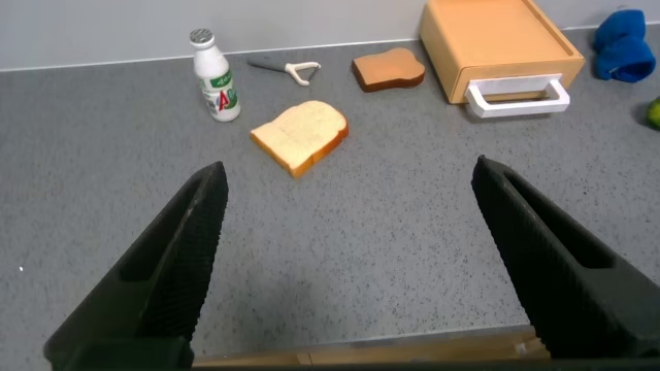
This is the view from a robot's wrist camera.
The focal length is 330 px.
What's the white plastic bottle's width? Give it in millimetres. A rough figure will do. Looks like 50mm.
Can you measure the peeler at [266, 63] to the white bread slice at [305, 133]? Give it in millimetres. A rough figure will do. Close to 223mm.
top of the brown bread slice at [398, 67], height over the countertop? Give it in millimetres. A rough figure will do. It reaches 23mm.
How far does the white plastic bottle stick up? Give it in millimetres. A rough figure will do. It's 142mm tall.
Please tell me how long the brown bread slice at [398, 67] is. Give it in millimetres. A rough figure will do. Best guess, 124mm.
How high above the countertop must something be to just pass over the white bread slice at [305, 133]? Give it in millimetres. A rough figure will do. Its top is 21mm up.
